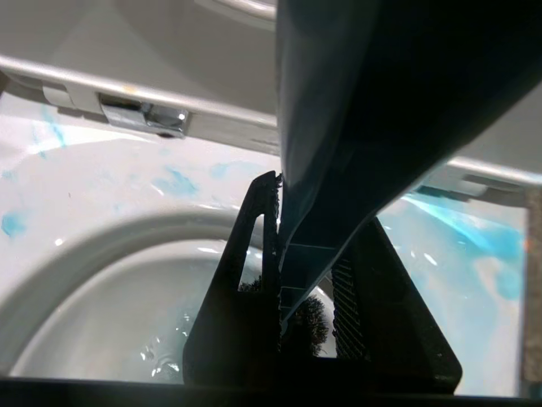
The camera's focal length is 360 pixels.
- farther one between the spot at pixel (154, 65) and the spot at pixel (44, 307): The spot at pixel (44, 307)
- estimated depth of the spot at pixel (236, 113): 24.2 cm
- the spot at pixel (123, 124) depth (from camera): 27.4 cm
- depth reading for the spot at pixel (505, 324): 24.2 cm
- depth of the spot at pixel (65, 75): 24.1 cm
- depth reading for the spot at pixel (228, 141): 27.1 cm
